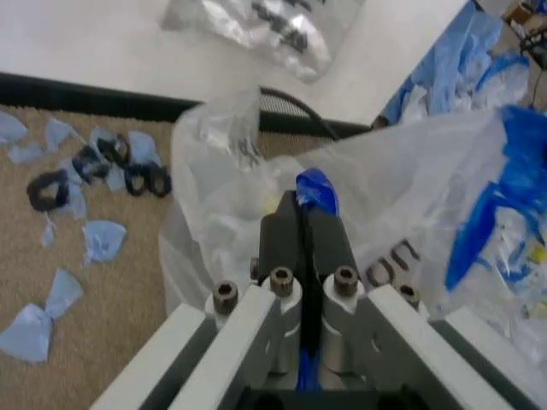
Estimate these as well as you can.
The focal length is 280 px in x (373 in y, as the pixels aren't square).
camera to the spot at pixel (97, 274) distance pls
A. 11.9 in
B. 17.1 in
B.

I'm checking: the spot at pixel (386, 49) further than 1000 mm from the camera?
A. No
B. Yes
A.

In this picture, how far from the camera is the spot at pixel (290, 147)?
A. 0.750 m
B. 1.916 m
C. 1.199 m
A.

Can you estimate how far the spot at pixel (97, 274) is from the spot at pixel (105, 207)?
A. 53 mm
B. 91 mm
B.

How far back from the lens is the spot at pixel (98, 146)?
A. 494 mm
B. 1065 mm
A.

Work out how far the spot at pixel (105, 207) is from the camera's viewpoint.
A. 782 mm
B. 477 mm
B.

